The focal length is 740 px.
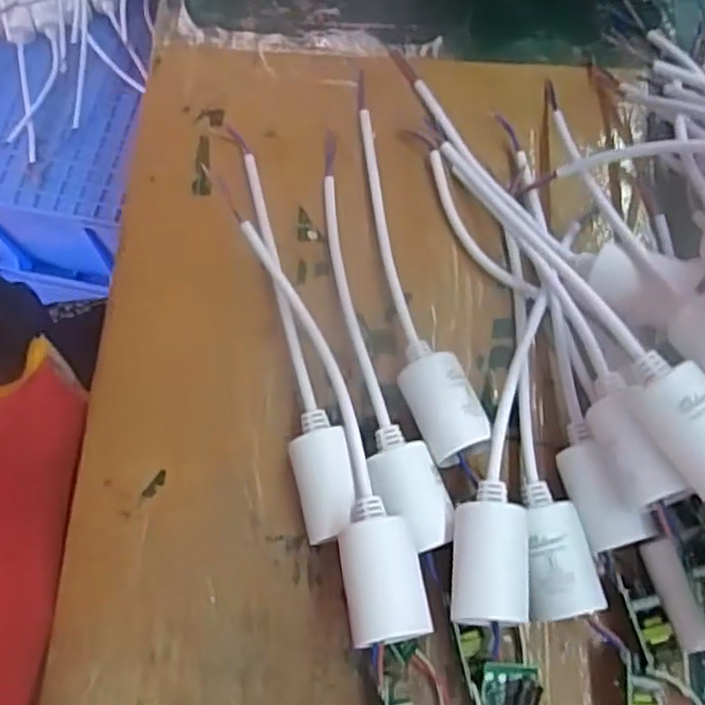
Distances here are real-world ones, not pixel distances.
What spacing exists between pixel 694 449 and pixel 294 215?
0.689ft

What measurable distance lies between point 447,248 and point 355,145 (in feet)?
0.24

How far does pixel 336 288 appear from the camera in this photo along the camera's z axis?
1.155ft

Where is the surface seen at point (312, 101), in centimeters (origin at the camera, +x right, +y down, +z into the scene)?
(-2.1, -13.0, 38.7)

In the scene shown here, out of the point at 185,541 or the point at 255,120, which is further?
the point at 255,120

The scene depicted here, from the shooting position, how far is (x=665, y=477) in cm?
26.4

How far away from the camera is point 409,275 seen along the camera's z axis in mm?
357

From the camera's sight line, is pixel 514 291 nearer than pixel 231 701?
No

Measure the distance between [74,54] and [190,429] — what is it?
0.58 m

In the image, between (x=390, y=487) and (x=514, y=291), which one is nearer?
(x=390, y=487)

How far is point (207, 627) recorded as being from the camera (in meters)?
0.31

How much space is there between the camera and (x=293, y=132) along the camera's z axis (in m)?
0.38

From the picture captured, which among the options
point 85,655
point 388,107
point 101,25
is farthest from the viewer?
point 101,25

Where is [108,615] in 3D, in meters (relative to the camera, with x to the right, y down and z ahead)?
(-0.101, 0.109, 0.308)

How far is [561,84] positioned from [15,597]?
35.2 centimetres

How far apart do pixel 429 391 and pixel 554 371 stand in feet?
0.22

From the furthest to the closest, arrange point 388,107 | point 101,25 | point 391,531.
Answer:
point 101,25, point 388,107, point 391,531

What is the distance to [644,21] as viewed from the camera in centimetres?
39.8

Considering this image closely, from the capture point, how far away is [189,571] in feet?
1.03

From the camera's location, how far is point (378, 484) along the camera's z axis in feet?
0.98

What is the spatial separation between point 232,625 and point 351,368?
12.2 cm

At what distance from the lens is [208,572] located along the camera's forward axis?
1.026ft

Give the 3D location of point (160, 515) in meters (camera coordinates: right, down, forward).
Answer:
(-0.083, 0.070, 0.320)
